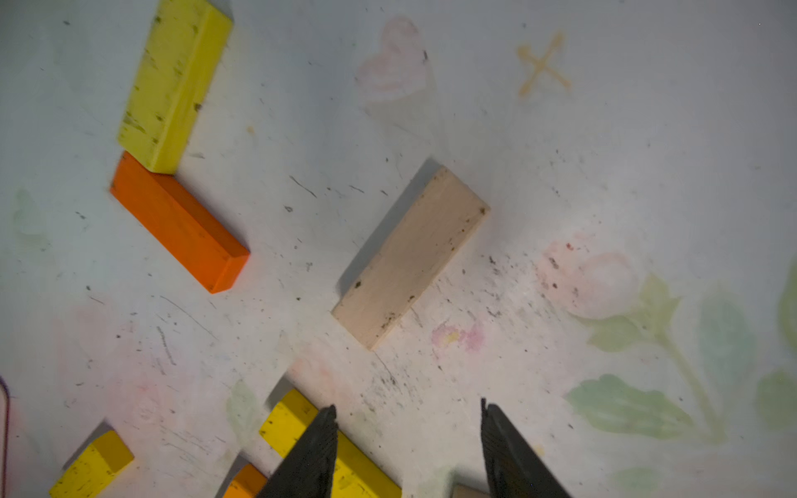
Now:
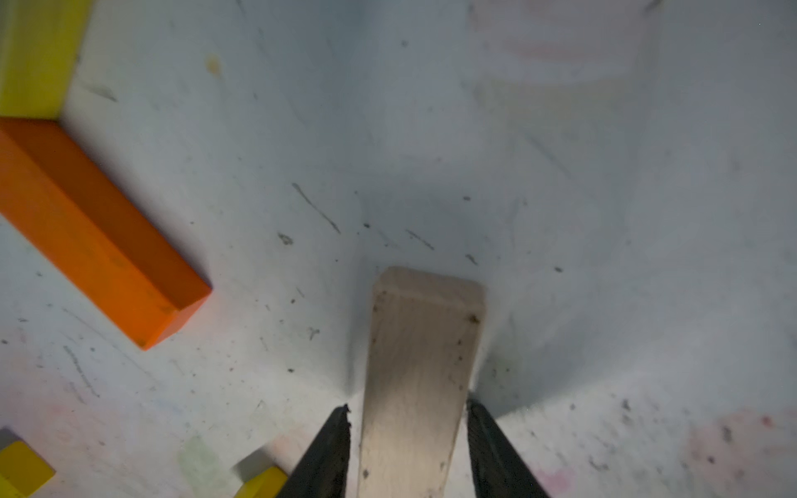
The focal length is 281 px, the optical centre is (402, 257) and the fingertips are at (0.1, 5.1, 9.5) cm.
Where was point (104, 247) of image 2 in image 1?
[196, 227]
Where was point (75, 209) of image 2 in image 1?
[183, 210]
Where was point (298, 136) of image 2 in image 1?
[291, 152]
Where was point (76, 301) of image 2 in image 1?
[168, 288]
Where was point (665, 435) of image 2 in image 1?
[521, 275]
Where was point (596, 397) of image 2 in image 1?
[473, 260]
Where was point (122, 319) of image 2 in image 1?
[202, 272]
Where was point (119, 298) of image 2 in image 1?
[201, 258]
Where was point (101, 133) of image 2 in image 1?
[195, 176]
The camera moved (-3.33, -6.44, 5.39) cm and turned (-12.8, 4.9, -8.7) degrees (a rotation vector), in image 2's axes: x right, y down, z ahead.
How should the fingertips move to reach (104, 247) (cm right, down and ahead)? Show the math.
In image 1: (196, 227)
Lens distortion: small
Corrected for the turn = (196, 227) rotated by (12.8, -4.9, 8.7) degrees = (154, 118)
Parallax in y = 118 − 247 = -129 px
Pixels from centre = 118 − 257 = -139 px
Depth = (focal length × move down − pixels from centre × move ahead) ÷ parallax = (281 × (-6.44) − (-139) × 5.39) ÷ (-129) = (-1809.64 − (-749.21)) ÷ (-129) = -1060.43 ÷ (-129) = 8.2 cm
Right of the camera = (x − centre x) × depth ÷ focal length = (104 − 402) × 8.2 ÷ 281 = -8.7 cm
Down from the camera = (y − centre y) × depth ÷ focal length = (247 − 257) × 8.2 ÷ 281 = -0.3 cm
Offset = (right, down, depth) − fingertips = (-8.7, -0.3, 8.2) − (0.1, 5.1, 9.5) = (-8.8, -5.4, -1.3) cm
Between the fingers? no
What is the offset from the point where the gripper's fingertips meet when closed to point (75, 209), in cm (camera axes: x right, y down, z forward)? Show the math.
In image 1: (183, 210)
Lens distortion: small
Corrected for the turn = (183, 210) rotated by (12.8, -4.9, 8.7) degrees = (137, 94)
Parallax in y = 94 − 209 = -115 px
Pixels from centre = 94 − 257 = -163 px
Depth = (focal length × move down − pixels from centre × move ahead) ÷ parallax = (281 × (-6.44) − (-163) × 5.39) ÷ (-115) = (-1809.64 − (-878.57)) ÷ (-115) = -931.07 ÷ (-115) = 8.1 cm
Right of the camera = (x − centre x) × depth ÷ focal length = (75 − 402) × 8.1 ÷ 281 = -9.4 cm
Down from the camera = (y − centre y) × depth ÷ focal length = (209 − 257) × 8.1 ÷ 281 = -1.4 cm
Offset = (right, down, depth) − fingertips = (-9.4, -1.4, 8.1) − (0.1, 5.1, 9.5) = (-9.5, -6.5, -1.4) cm
Between the fingers? no
